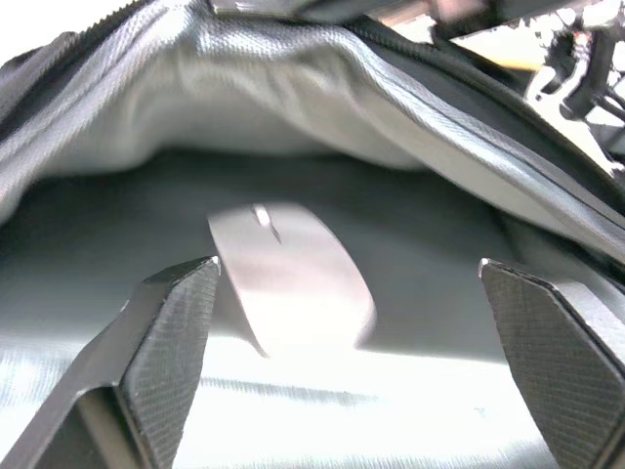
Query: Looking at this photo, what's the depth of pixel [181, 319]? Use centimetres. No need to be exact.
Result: About 8 cm from the camera.
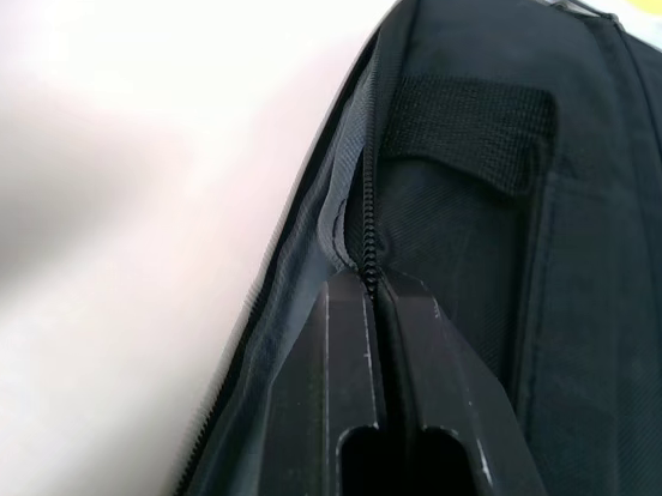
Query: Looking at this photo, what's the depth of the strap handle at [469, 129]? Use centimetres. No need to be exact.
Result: About 12 cm from the camera.
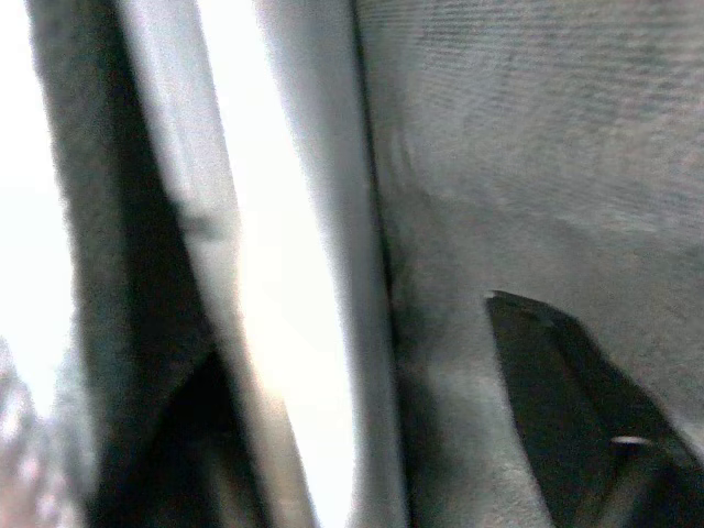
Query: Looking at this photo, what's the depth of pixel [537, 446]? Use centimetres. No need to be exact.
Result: About 7 cm from the camera.
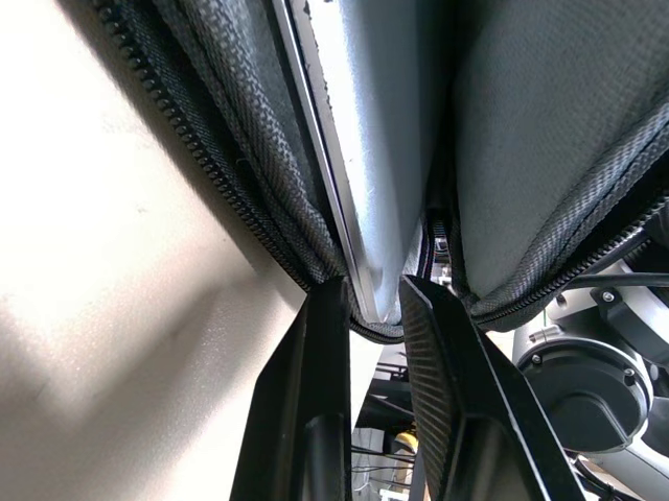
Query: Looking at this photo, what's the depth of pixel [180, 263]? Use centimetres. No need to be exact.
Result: About 9 cm from the camera.
